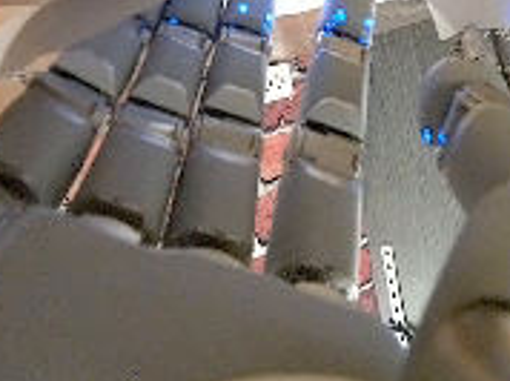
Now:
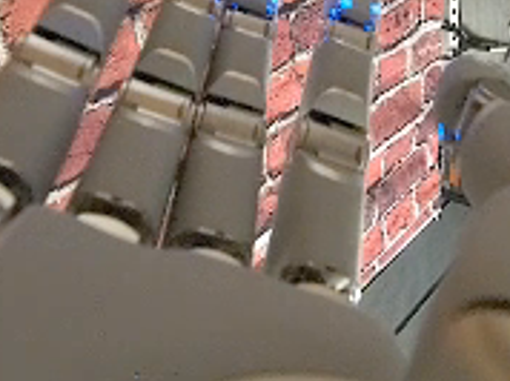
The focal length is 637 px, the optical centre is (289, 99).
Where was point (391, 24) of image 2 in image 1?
out of view
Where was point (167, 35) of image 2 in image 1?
moved
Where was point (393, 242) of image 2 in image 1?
out of view
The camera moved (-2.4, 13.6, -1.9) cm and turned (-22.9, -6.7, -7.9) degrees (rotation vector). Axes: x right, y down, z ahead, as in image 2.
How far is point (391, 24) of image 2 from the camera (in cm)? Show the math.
Match in image 1: out of view, so can't triangulate
Depth ≈ 106.2 cm
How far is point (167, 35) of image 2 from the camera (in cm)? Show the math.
Match in image 1: it moved, so can't triangulate
Depth ≈ 12.9 cm
